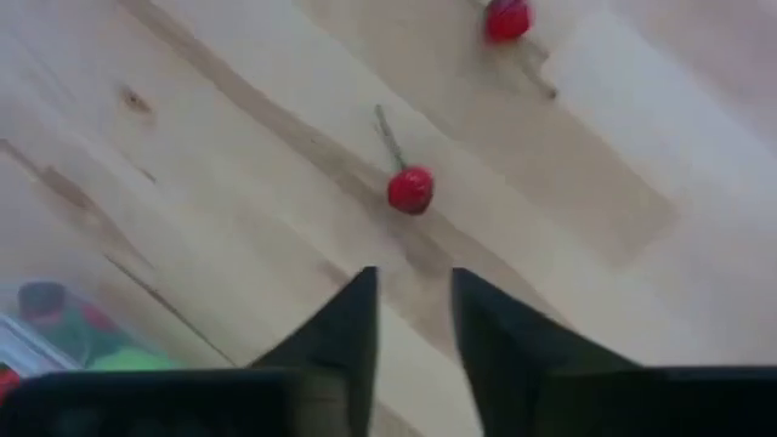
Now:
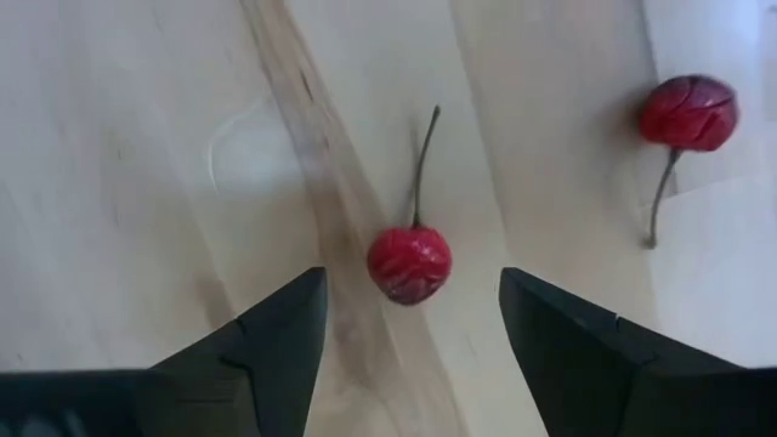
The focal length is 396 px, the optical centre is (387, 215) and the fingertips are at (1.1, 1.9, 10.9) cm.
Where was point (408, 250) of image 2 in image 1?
[406, 184]
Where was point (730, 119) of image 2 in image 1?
[527, 5]
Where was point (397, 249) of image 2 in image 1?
[401, 187]
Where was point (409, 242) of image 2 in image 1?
[403, 179]
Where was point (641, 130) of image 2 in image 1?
[491, 40]
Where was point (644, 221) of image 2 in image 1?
[540, 84]
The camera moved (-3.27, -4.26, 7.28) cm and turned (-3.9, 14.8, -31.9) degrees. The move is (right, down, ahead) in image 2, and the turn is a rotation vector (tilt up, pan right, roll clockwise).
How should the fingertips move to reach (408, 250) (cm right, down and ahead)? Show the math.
Match in image 1: (406, 184)
Lens distortion: small
With the camera's turn undone = (406, 184) rotated by (3.9, -14.8, 31.9) degrees = (329, 144)
Shift in y = 144 - 250 = -106 px
Pixels from centre = 144 - 215 = -71 px
Depth = (focal length * move down - pixels from centre * move ahead) / shift = (396 * (-4.26) - (-71) * 7.28) / (-106) = (-1686.96 - (-516.88)) / (-106) = -1170.08 / (-106) = 11.0 cm
Right of the camera = (x - centre x) * depth / focal length = (408 - 387) * 11.0 / 396 = 0.6 cm
Down from the camera = (y - centre y) * depth / focal length = (250 - 215) * 11.0 / 396 = 1.0 cm
From the fingertips = (right, down, depth) - fingertips = (0.6, 1.0, 11.0) - (1.1, 1.9, 10.9) = (-0.5, -0.9, 0.1) cm
Between the fingers? yes
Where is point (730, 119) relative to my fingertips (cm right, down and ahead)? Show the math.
Match in image 1: (527, 5)
Lens distortion: small
With the camera's turn undone = (527, 5) rotated by (3.9, -14.8, 31.9) degrees = (516, 65)
Shift in x = 516 - 730 = -214 px
Pixels from centre = 516 - 387 = 129 px
Depth = (focal length * move right - pixels from centre * move ahead) / shift = (396 * (-3.27) - 129 * 7.28) / (-214) = (-1294.92 - 939.12) / (-214) = -2234.04 / (-214) = 10.4 cm
Right of the camera = (x - centre x) * depth / focal length = (730 - 387) * 10.4 / 396 = 9.0 cm
Down from the camera = (y - centre y) * depth / focal length = (119 - 215) * 10.4 / 396 = -2.5 cm
From the fingertips = (right, down, depth) - fingertips = (9.0, -2.5, 10.4) - (1.1, 1.9, 10.9) = (7.9, -4.4, -0.5) cm
Between the fingers? no
